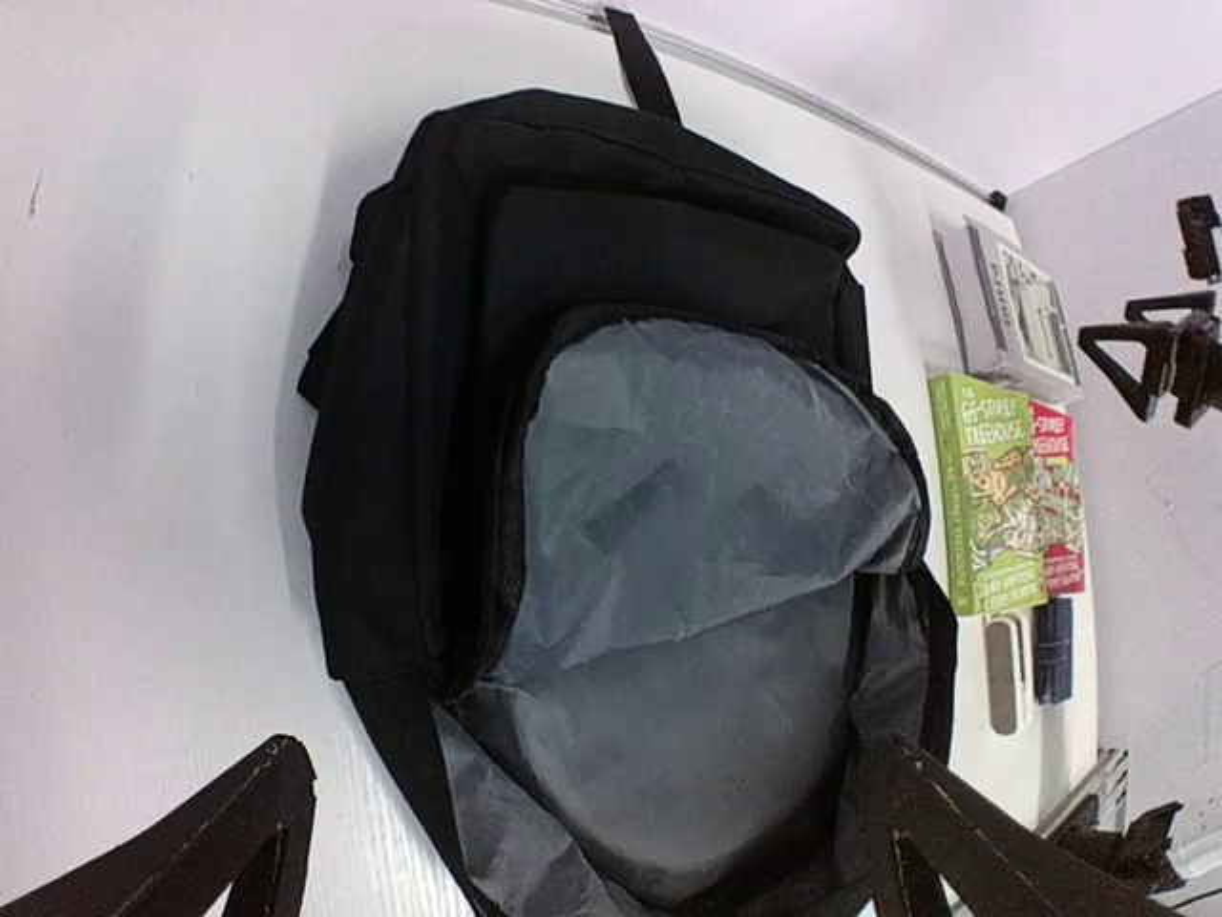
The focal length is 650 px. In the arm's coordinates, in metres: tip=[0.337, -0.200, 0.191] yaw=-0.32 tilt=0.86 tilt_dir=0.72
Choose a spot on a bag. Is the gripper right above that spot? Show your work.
Bag: at (617, 511)
Going straight down, the gripper lands at: (393, 685)
Offset right in the image: about 0.080 m
Offset up in the image: about 0.068 m
Image right, in the arm's axes = (cos(yaw), sin(yaw)) = (cos(-0.32), sin(-0.32)) = (0.949, -0.315)
Image up, in the arm's axes = (-sin(yaw), cos(yaw)) = (0.315, 0.949)
Move = offset right * image right + offset up * image up = 0.080 * (0.949, -0.315) + 0.068 * (0.315, 0.949) = (0.097, 0.039) m
Target = tip + move = (0.337, -0.200) + (0.097, 0.039) = (0.434, -0.161) m
Distance to move = sqrt(0.097^2 + 0.039^2) = 0.105 m
Lined up (within 0.02 m)? 0.105 >= 0.02, so no
